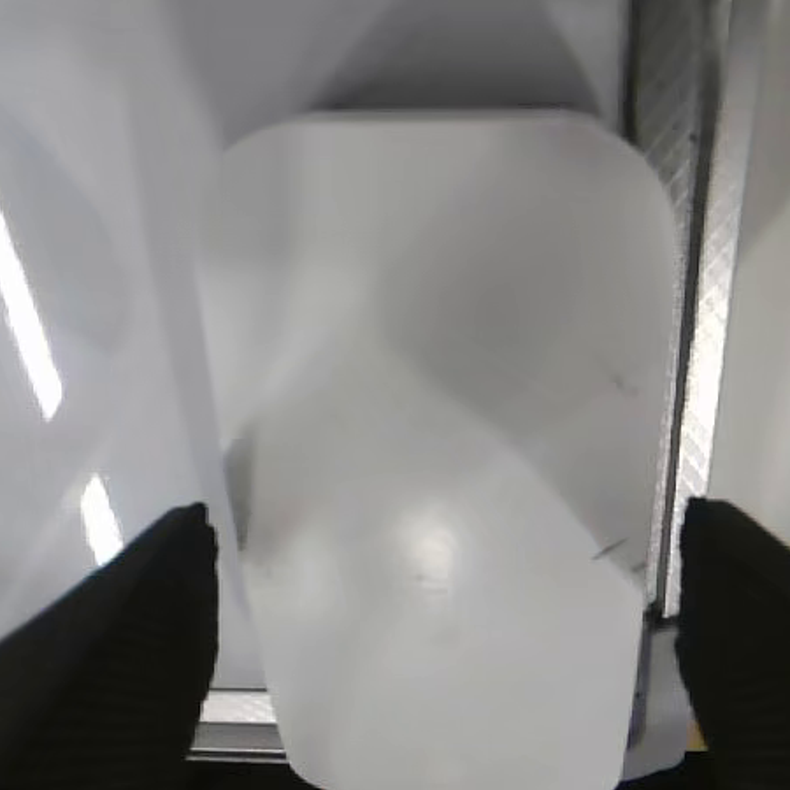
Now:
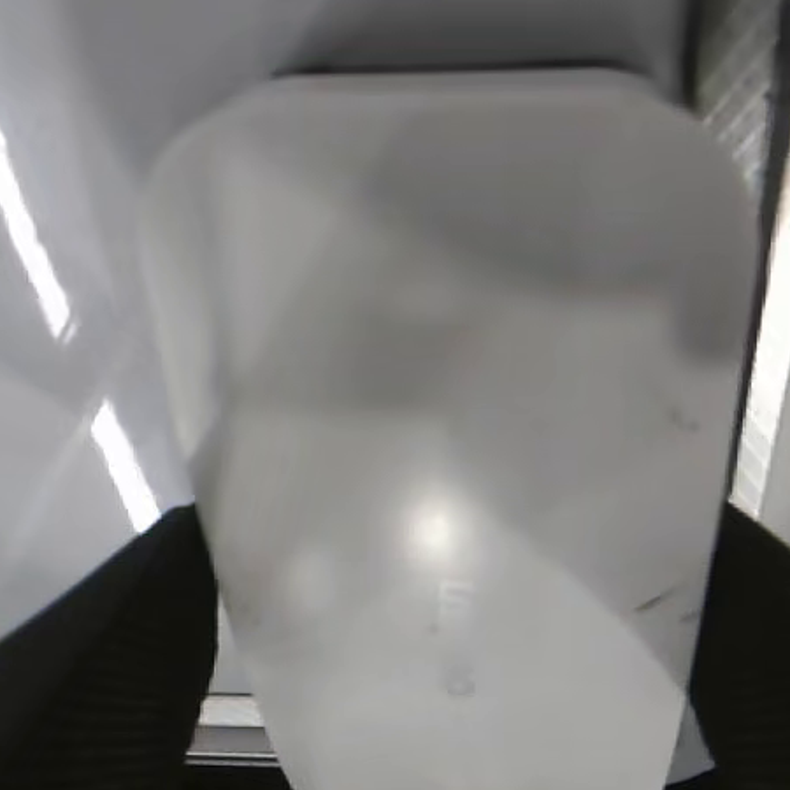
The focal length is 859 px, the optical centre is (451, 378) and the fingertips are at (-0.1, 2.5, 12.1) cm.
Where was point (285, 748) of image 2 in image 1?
[286, 720]
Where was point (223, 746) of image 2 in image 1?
[225, 743]
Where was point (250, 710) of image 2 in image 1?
[251, 706]
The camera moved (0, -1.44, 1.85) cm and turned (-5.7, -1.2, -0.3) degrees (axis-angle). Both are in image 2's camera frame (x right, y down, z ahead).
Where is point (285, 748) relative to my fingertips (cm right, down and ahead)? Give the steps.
In image 1: (286, 720)
Lens distortion: small
With the camera's turn undone = (286, 720) rotated by (5.7, 1.2, 0.3) degrees = (308, 623)
Shift in y = 623 - 748 = -125 px
Pixels from centre = 623 - 378 = 245 px
Depth = (focal length * move down - pixels from centre * move ahead) / shift = (859 * (-1.44) - 245 * 1.85) / (-125) = (-1236.96 - 453.25) / (-125) = -1690.21 / (-125) = 13.5 cm
Right of the camera = (x - centre x) * depth / focal length = (285 - 451) * 13.5 / 859 = -2.6 cm
Down from the camera = (y - centre y) * depth / focal length = (748 - 378) * 13.5 / 859 = 5.8 cm
Offset = (right, down, depth) - fingertips = (-2.6, 5.8, 13.5) - (-0.1, 2.5, 12.1) = (-2.5, 3.3, 1.4) cm
Between the fingers? no
